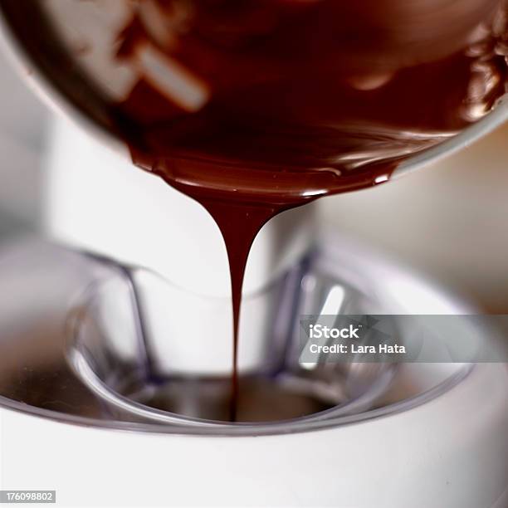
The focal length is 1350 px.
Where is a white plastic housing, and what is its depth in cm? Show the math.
Location: (154, 218)
Edges: (47, 176), (284, 268)
Apparent size = sqrt((284 - 47)^2 + (268 - 176)^2) = 254 px
True size: about 10.0 cm
Depth = focal length * true size / apparent size = 1350 * 10.0 / 254 = 53.1 cm
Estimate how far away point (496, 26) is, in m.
0.462
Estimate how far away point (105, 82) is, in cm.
47.6
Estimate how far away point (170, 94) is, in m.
0.483
